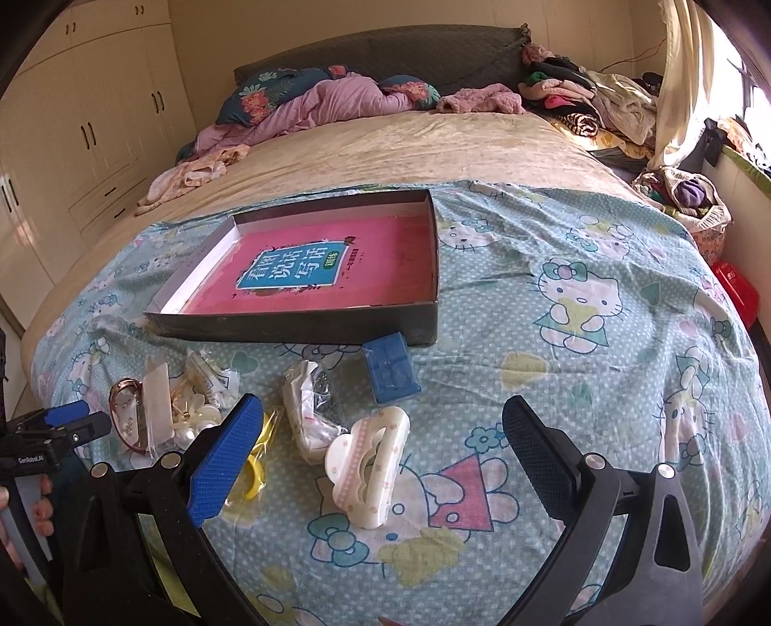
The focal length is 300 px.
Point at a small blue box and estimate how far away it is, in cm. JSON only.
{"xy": [386, 355], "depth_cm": 19.8}
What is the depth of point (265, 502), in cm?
15.5
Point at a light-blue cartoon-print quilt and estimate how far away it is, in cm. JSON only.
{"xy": [582, 303], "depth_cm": 22.4}
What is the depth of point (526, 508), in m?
0.129
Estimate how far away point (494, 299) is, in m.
0.244
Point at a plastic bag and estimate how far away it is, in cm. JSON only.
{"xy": [306, 392], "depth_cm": 18.8}
